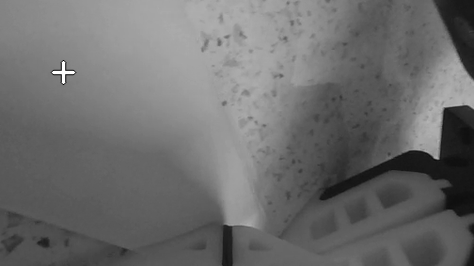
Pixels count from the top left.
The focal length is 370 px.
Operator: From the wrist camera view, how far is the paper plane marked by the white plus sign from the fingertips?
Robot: My estimate: 0.06m.
